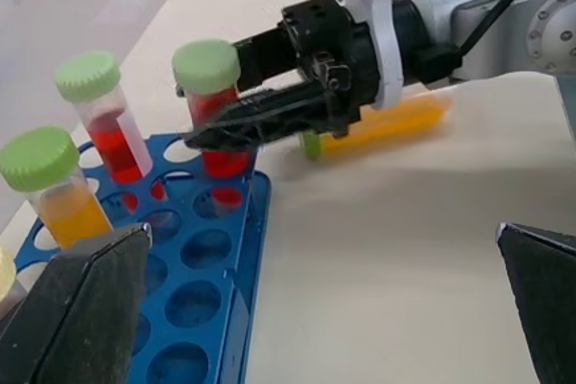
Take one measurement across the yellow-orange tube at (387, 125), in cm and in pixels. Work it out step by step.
Physical size ~ 11.0 cm
Edges: (304, 151), (449, 107)
Size in the image = sqrt((449 - 304)**2 + (151 - 107)**2) = 152 px
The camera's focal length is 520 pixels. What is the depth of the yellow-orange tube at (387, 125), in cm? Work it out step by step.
Depth = focal length * physical size / size in the image = 520 * 11.0 / 152 = 37.6 cm
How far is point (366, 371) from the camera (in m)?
0.25
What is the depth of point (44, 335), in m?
0.06
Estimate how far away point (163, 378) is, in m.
0.23
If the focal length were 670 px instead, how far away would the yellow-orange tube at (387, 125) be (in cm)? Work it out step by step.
Depth = focal length * physical size / size in the image = 670 * 11.0 / 152 = 48.5 cm
